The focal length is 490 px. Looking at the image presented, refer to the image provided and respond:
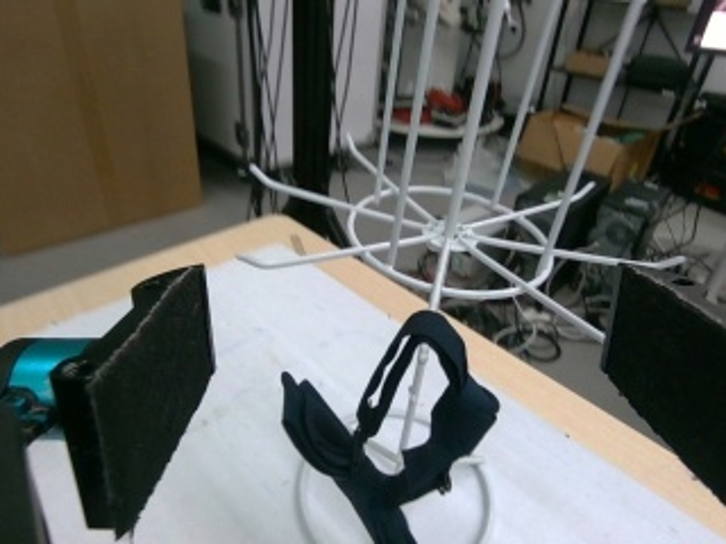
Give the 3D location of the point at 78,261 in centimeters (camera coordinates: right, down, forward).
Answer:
(-99.7, -3.6, 170.4)

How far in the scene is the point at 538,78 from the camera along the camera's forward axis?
9.461ft

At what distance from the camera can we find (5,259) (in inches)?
66.01

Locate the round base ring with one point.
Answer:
(477, 499)

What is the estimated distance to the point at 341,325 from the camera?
49.7 cm

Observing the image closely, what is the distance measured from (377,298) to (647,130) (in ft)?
7.72

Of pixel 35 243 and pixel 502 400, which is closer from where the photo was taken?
pixel 502 400

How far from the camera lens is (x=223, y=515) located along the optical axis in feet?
1.07

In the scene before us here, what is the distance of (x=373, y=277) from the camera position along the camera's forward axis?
59.5 cm

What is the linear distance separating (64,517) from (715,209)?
2.87 meters

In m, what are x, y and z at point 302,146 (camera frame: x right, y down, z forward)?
(-0.171, -0.358, 1.400)

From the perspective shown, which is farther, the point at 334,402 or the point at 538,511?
the point at 334,402

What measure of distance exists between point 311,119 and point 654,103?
2.21 metres

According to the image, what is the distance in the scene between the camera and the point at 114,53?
1.62 m

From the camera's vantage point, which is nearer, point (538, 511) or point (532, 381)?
point (538, 511)

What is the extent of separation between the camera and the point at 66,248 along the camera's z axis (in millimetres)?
1769

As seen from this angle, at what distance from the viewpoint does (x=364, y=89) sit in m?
2.46

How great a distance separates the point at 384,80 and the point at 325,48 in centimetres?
171.3
